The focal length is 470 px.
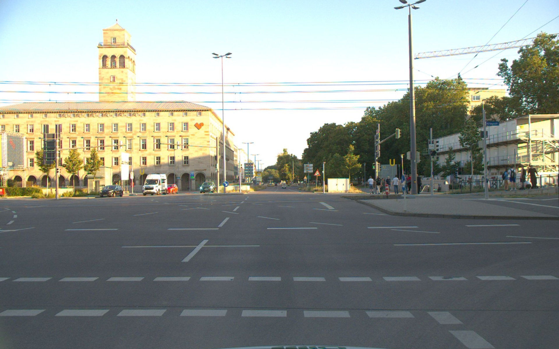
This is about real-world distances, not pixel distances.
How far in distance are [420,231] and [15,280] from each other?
9.32 metres

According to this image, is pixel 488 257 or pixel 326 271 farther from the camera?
pixel 488 257

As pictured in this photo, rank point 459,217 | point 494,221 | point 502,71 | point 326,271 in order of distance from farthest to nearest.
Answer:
point 502,71
point 459,217
point 494,221
point 326,271

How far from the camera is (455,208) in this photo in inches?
689

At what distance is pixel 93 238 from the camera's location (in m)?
11.9

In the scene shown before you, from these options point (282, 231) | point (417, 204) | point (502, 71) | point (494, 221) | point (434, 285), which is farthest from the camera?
point (502, 71)

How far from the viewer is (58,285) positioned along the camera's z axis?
6781 mm

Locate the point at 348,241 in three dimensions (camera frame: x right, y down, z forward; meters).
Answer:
(1.50, 1.54, 10.82)

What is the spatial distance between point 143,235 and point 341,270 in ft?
21.9

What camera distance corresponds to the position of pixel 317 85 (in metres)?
27.2

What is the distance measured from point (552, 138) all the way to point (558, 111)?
11988mm

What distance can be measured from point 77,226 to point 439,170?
72.3 m

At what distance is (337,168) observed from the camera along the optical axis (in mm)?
72596

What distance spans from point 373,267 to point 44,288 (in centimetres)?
504

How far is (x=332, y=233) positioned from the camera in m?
12.4

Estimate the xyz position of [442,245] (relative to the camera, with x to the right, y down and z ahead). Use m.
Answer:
(3.38, 1.51, 10.06)

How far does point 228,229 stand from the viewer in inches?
534

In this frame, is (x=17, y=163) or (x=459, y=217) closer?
(x=459, y=217)

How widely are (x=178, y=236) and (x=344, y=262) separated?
535 cm

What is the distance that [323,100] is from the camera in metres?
27.3

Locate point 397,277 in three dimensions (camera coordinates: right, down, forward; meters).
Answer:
(1.72, 1.53, 7.13)

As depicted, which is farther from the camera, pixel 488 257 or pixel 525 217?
pixel 525 217

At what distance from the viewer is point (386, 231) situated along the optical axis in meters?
12.5
